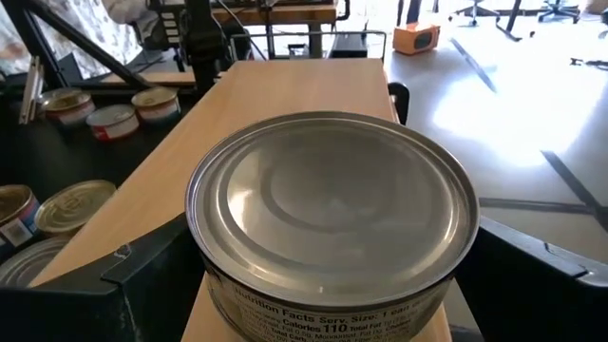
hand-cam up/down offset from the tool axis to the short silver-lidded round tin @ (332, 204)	up: 0.014m
